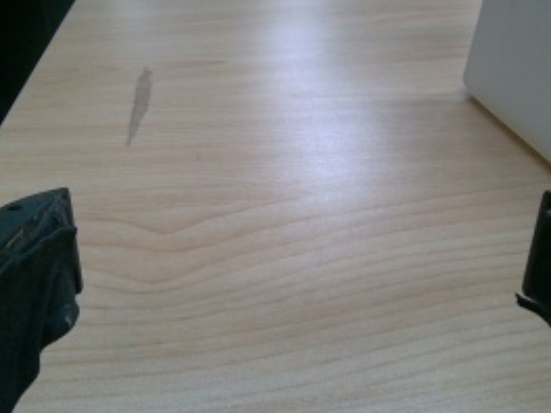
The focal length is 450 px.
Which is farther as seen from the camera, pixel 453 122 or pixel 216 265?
pixel 453 122

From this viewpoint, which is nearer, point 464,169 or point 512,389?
point 512,389

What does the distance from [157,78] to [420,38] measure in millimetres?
198

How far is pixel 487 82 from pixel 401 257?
132 millimetres

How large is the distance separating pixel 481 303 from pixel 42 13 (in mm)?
1222

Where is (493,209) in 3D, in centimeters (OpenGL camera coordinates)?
(9.1, -0.1, -19.4)

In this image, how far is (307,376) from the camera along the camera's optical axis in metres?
0.134

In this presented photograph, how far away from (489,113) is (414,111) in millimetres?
41

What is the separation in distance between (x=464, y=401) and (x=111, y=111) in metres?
0.218

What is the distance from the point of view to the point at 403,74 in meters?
0.293

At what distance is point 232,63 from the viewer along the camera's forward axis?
303mm

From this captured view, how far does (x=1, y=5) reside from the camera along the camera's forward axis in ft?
3.427

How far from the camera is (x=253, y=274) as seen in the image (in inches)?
6.43

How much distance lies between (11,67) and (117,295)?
4.139 ft

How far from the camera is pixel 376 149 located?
22.7 centimetres

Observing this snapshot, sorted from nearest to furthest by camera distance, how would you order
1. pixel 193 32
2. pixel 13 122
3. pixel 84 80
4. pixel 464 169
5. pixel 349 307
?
pixel 349 307 → pixel 464 169 → pixel 13 122 → pixel 84 80 → pixel 193 32

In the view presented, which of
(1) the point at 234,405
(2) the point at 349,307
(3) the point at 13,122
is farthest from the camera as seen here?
(3) the point at 13,122

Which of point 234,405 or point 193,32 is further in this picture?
point 193,32

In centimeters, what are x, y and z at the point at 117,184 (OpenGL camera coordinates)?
(-7.1, 1.0, -20.1)

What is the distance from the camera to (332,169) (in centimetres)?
21.3

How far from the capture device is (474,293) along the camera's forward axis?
0.160 meters

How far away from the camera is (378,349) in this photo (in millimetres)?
142

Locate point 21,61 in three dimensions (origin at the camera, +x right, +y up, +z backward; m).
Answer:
(-0.670, 0.383, -1.153)
